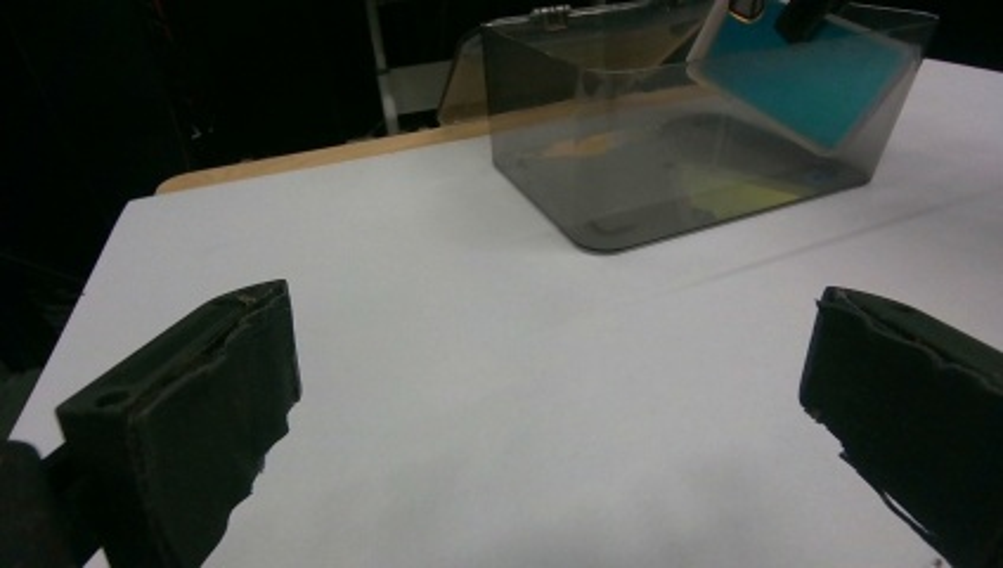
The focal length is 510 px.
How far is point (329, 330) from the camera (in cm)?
24.7
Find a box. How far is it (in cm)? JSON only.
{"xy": [680, 124], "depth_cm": 25.1}
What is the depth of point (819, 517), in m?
0.160
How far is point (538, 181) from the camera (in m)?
0.316
